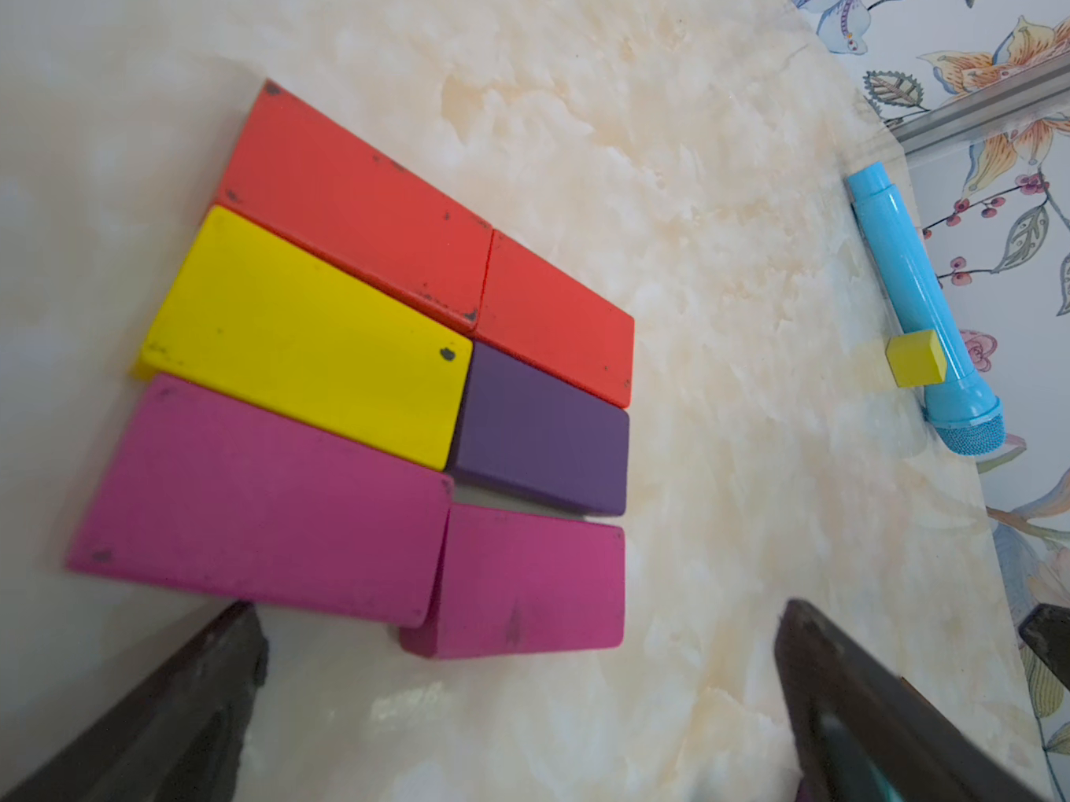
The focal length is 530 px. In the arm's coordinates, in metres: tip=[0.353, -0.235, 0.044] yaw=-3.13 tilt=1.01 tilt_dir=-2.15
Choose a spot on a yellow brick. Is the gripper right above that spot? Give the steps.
Yellow brick: at (270, 328)
Going straight down, the gripper lands at: (456, 618)
Error right in the image ≈ -0.044 m
Error up in the image ≈ 0.050 m
Image right, in the arm's axes = (cos(yaw), sin(yaw)) = (cos(-3.13), sin(-3.13)) = (-1.000, -0.012)
Image up, in the arm's axes = (-sin(yaw), cos(yaw)) = (0.012, -1.000)
Move = error right × image right + error up × image up = -0.044 × (-1.000, -0.012) + 0.050 × (0.012, -1.000) = (0.045, -0.049) m
Target = tip + move = (0.353, -0.235) + (0.045, -0.049) = (0.398, -0.284) m
Distance to move = √(0.045² + (-0.049)²) = 0.067 m
Lined up (within 0.02 m)? 0.067 ≥ 0.02, so no
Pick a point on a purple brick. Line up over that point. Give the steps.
Purple brick: at (542, 439)
Going straight down, the gripper lands at: (456, 618)
Error right in the image ≈ 0.024 m
Error up in the image ≈ 0.036 m
Image right, in the arm's axes = (cos(yaw), sin(yaw)) = (cos(-3.13), sin(-3.13)) = (-1.000, -0.012)
Image up, in the arm's axes = (-sin(yaw), cos(yaw)) = (0.012, -1.000)
Move = error right × image right + error up × image up = 0.024 × (-1.000, -0.012) + 0.036 × (0.012, -1.000) = (-0.024, -0.036) m
Target = tip + move = (0.353, -0.235) + (-0.024, -0.036) = (0.329, -0.271) m
Distance to move = √((-0.024)² + (-0.036)²) = 0.043 m
Lined up before the move (within 0.02 m)? 0.043 ≥ 0.02, so no
